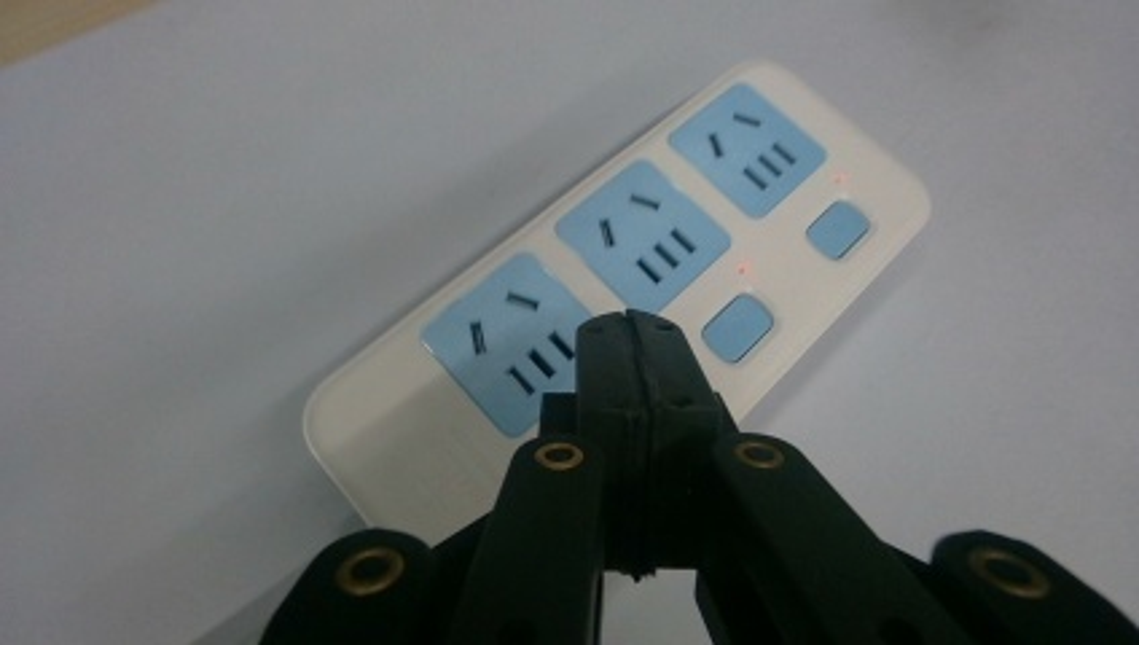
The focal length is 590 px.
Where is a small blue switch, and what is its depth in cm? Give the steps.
Pixel: (742, 323)
Edge pixels: (720, 311), (754, 345)
Apparent size = √((754 - 720)² + (345 - 311)²) = 48 px
Real size ≈ 1.2 cm
Depth = focal length × real size / apparent size = 590 × 1.2 / 48 = 14.8 cm
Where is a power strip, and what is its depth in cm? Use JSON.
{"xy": [737, 224], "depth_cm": 15.1}
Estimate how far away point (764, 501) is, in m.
0.06
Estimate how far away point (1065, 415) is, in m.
0.17
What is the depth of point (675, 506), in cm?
8.0
